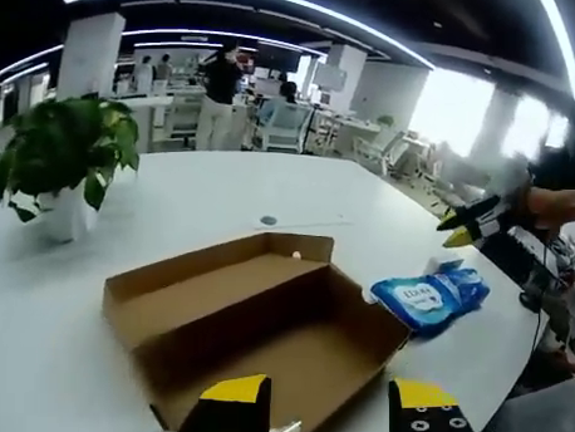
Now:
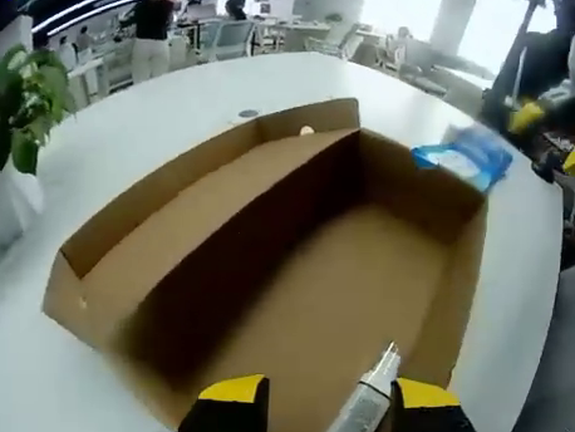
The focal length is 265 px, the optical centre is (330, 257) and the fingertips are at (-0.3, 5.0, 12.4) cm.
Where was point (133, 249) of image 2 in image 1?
[158, 300]
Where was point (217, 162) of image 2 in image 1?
[234, 259]
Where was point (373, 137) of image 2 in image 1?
[338, 273]
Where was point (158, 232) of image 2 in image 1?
[178, 296]
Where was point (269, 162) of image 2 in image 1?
[266, 271]
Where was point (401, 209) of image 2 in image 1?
[351, 330]
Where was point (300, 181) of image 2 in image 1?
[282, 293]
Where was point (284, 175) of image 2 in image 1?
[272, 286]
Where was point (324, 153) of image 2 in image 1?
[301, 278]
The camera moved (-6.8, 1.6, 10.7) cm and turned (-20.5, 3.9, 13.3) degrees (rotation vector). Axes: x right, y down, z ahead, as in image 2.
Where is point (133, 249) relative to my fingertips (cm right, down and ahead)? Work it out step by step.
In image 1: (158, 300)
Lens distortion: too large to triangulate
Estimated depth ~ 17.1 cm
Right of the camera ~ -16.0 cm
Down from the camera ~ -0.7 cm
Offset = (right, down, depth) - fingertips = (-16.0, -0.7, 17.1) - (-0.3, 5.0, 12.4) = (-15.7, -5.7, 4.7) cm
Between the fingers? no
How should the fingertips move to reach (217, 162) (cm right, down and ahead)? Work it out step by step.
In image 1: (234, 259)
Lens distortion: too large to triangulate
Estimated depth ~ 28.6 cm
Right of the camera ~ -13.7 cm
Down from the camera ~ -11.6 cm
Offset = (right, down, depth) - fingertips = (-13.7, -11.6, 28.6) - (-0.3, 5.0, 12.4) = (-13.4, -16.6, 16.2) cm
Between the fingers? no
